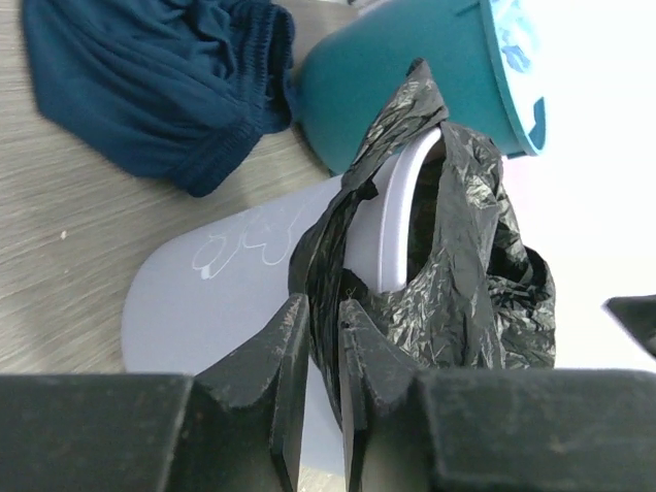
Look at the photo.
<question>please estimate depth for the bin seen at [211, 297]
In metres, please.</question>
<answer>Approx. 0.292 metres</answer>
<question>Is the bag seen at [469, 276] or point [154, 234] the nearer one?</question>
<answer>The bag seen at [469, 276]</answer>
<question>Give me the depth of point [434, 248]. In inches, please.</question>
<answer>Approx. 8.2 inches</answer>
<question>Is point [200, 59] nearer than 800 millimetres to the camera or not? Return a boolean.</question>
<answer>True</answer>
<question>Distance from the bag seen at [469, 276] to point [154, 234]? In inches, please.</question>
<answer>Approx. 11.7 inches</answer>
